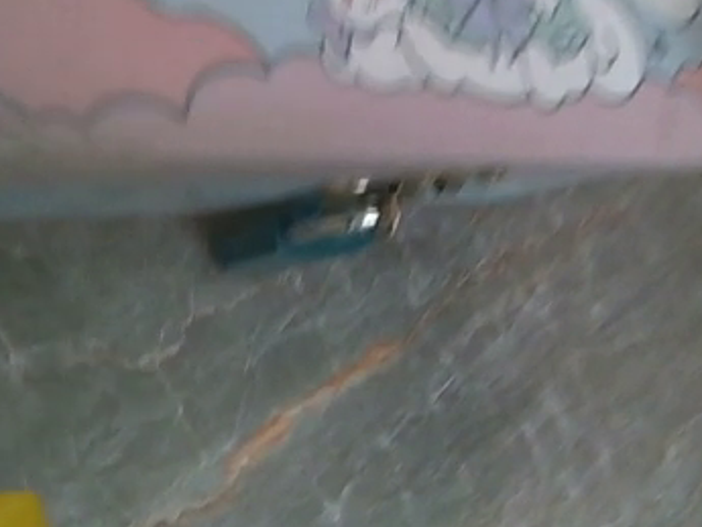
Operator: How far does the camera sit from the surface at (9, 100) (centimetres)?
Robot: About 8.0 cm
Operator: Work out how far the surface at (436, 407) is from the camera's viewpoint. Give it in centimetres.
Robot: About 20.7 cm
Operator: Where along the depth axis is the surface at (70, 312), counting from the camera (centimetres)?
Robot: About 15.6 cm
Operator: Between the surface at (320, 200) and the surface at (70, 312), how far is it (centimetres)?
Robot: About 5.3 cm
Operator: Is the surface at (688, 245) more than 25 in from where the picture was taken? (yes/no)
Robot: No
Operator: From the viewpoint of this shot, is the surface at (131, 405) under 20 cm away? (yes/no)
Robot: Yes
